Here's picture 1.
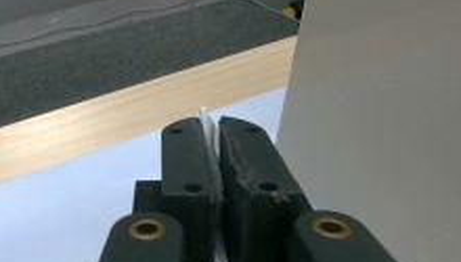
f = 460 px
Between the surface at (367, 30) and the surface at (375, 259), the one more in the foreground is the surface at (375, 259).
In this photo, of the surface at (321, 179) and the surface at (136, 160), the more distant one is the surface at (136, 160).
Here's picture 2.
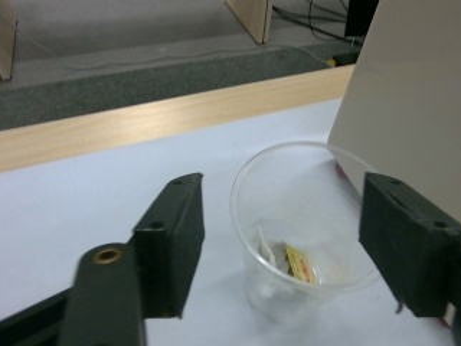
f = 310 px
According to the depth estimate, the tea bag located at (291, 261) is 19.3 cm from the camera.
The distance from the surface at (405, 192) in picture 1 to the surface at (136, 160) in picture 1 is 17.5 cm.
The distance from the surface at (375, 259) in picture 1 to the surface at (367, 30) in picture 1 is 12.6 cm.
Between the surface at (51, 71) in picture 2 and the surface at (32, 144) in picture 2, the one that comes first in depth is the surface at (32, 144) in picture 2.
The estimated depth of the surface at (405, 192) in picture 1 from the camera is 18.8 cm.
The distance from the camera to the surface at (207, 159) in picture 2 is 26.8 cm.
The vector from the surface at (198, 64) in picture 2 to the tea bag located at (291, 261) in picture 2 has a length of 148.1 cm.
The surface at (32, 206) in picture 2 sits 23.7 cm from the camera.
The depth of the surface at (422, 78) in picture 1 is 16.1 cm.
